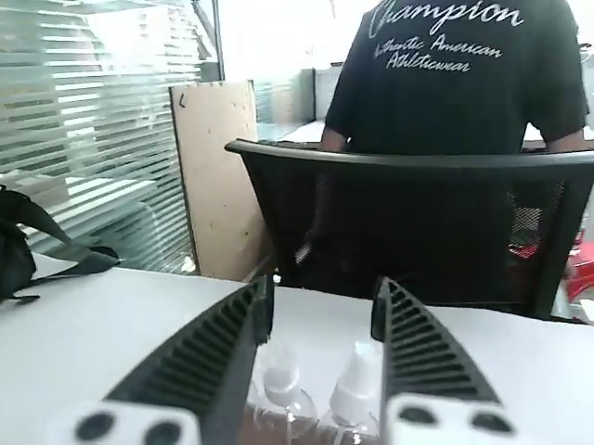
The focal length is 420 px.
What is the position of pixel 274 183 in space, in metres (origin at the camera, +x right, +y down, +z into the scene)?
(-0.048, -0.061, 0.642)

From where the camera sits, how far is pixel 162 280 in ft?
1.864

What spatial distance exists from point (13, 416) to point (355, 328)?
33.3 cm

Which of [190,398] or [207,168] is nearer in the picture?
[190,398]

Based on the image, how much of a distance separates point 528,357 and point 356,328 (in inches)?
6.55

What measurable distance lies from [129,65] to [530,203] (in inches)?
33.36

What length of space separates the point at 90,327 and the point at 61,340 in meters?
0.031

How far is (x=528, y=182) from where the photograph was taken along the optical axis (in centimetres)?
48.3

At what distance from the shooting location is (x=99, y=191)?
88.7cm

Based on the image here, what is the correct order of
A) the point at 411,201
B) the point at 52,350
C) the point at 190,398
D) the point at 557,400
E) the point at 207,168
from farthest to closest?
1. the point at 207,168
2. the point at 411,201
3. the point at 52,350
4. the point at 557,400
5. the point at 190,398

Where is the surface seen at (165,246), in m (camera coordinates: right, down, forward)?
(-0.353, 0.059, 1.060)

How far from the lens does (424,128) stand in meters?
0.623

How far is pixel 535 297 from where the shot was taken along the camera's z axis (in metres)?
0.570

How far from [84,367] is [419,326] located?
1.402 feet

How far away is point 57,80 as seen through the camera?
2.599 ft

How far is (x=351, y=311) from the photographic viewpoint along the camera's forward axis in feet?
1.577

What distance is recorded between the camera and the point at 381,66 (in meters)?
0.644

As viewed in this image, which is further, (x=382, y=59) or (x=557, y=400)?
(x=382, y=59)

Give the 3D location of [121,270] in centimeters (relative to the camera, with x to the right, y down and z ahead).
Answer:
(-26.2, 6.7, 59.9)

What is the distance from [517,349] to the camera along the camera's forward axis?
41.1 centimetres

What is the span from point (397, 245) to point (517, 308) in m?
0.189

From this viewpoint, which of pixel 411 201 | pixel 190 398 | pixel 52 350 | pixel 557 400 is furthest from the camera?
pixel 411 201

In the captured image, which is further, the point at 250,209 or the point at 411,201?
the point at 250,209
